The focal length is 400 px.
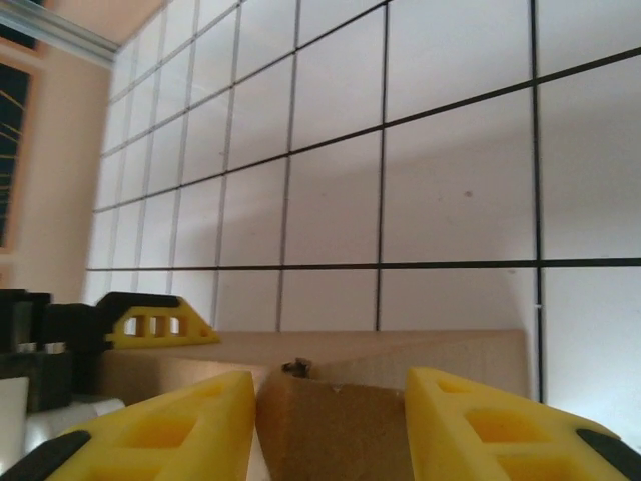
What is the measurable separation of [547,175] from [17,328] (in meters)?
0.256

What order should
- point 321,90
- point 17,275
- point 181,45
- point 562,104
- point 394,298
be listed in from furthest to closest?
point 17,275 > point 181,45 > point 321,90 > point 394,298 > point 562,104

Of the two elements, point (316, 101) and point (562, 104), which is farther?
point (316, 101)

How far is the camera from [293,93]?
35.7cm

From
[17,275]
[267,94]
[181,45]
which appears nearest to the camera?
[267,94]

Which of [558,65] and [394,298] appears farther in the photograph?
[394,298]

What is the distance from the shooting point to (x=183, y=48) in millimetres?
529

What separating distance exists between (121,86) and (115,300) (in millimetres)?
637

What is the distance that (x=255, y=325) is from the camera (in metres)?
0.353

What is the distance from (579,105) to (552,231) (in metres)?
0.066

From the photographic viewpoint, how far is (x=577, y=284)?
0.191 metres

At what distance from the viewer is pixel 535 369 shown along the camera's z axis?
198mm

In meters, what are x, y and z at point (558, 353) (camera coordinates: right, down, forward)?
(0.117, 0.053, 0.193)

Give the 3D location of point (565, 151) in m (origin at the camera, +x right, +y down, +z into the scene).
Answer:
(0.126, -0.048, 0.202)

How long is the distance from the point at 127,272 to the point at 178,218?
0.500 feet

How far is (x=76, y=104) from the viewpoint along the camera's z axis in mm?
734

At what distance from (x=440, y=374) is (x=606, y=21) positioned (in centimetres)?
21.4

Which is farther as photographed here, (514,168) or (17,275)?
(17,275)

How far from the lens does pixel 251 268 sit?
1.211 ft

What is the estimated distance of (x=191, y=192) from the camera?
46.4 cm

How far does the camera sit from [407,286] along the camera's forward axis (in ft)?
0.836

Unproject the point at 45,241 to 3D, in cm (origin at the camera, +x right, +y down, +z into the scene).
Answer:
(-47.7, -0.6, 68.1)

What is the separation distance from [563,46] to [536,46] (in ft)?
0.046
